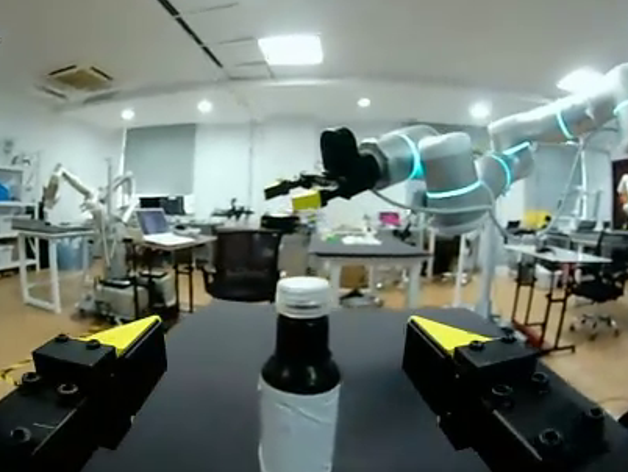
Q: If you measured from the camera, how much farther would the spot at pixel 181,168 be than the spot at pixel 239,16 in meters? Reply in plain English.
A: The front-to-back separation from the spot at pixel 239,16 back to the spot at pixel 181,168 is 2.12m.
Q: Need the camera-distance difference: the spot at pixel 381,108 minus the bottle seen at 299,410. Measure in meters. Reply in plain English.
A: The range offset of the spot at pixel 381,108 beyond the bottle seen at 299,410 is 3.29m.
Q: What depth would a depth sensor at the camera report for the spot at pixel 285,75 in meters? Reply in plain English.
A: Seen from the camera, the spot at pixel 285,75 lies at a depth of 2.83m.
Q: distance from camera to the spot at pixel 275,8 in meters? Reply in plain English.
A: The spot at pixel 275,8 is at a depth of 1.75m.
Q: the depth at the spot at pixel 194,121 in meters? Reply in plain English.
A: Seen from the camera, the spot at pixel 194,121 lies at a depth of 3.82m.
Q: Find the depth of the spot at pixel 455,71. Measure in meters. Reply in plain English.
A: The camera depth at the spot at pixel 455,71 is 2.59m.
